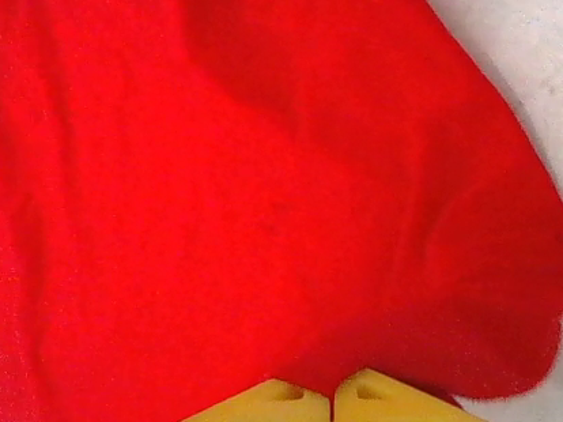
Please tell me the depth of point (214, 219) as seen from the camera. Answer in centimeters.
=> 31.6 cm
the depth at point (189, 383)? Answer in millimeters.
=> 350 mm
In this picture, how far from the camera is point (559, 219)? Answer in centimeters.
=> 20.1 cm
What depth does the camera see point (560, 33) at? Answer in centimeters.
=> 19.9 cm
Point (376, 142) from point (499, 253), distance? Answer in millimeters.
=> 73 mm
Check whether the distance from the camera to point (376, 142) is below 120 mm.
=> No
